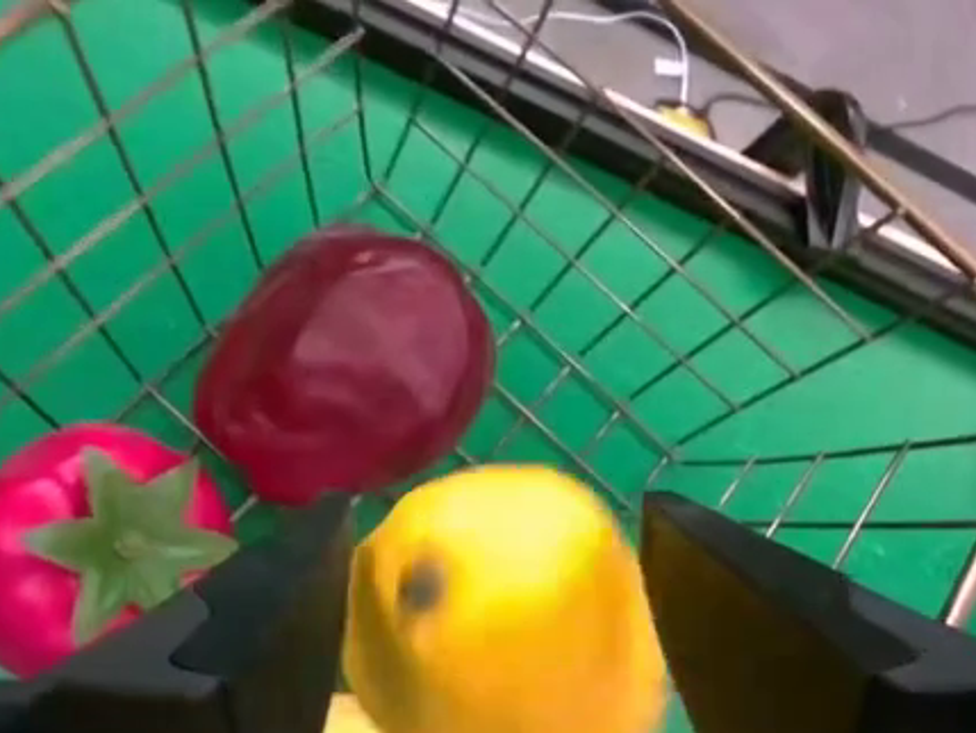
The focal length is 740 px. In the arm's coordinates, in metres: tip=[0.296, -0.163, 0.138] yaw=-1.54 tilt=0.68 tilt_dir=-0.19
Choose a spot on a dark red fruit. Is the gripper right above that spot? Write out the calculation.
Dark red fruit: pixel (346, 363)
Going straight down, the gripper lands at: (515, 534)
Gap right in the image: about -0.023 m
Gap up in the image: about 0.054 m
Image right, in the arm's axes = (cos(yaw), sin(yaw)) = (cos(-1.54), sin(-1.54)) = (0.031, -1.000)
Image up, in the arm's axes = (-sin(yaw), cos(yaw)) = (1.000, 0.031)
Move = gap right * image right + gap up * image up = -0.023 * (0.031, -1.000) + 0.054 * (1.000, 0.031) = (0.053, 0.025) m
New position = tip + move = (0.296, -0.163) + (0.053, 0.025) = (0.349, -0.138) m
Distance to move = sqrt(0.053^2 + 0.025^2) = 0.059 m
Lined up (within 0.02 m)? 0.059 >= 0.02, so no
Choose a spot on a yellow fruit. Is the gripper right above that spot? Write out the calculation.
Yellow fruit: pixel (494, 615)
Going straight down, the gripper lands at: (515, 534)
Gap right in the image: about -0.005 m
Gap up in the image: about -0.012 m
Image right, in the arm's axes = (cos(yaw), sin(yaw)) = (cos(-1.54), sin(-1.54)) = (0.031, -1.000)
Image up, in the arm's axes = (-sin(yaw), cos(yaw)) = (1.000, 0.031)
Move = gap right * image right + gap up * image up = -0.005 * (0.031, -1.000) + (-0.012) * (1.000, 0.031) = (-0.012, 0.005) m
New position = tip + move = (0.296, -0.163) + (-0.012, 0.005) = (0.284, -0.158) m
Distance to move = sqrt((-0.012)^2 + 0.005^2) = 0.013 m
Lined up (within 0.02 m)? 0.013 < 0.02, so yes
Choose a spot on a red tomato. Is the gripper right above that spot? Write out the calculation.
Red tomato: pixel (85, 547)
Going straight down, the gripper lands at: (515, 534)
Gap right in the image: about -0.082 m
Gap up in the image: about 0.005 m
Image right, in the arm's axes = (cos(yaw), sin(yaw)) = (cos(-1.54), sin(-1.54)) = (0.031, -1.000)
Image up, in the arm's axes = (-sin(yaw), cos(yaw)) = (1.000, 0.031)
Move = gap right * image right + gap up * image up = -0.082 * (0.031, -1.000) + 0.005 * (1.000, 0.031) = (0.002, 0.082) m
New position = tip + move = (0.296, -0.163) + (0.002, 0.082) = (0.298, -0.081) m
Distance to move = sqrt(0.002^2 + 0.082^2) = 0.082 m
Lined up (within 0.02 m)? 0.082 >= 0.02, so no
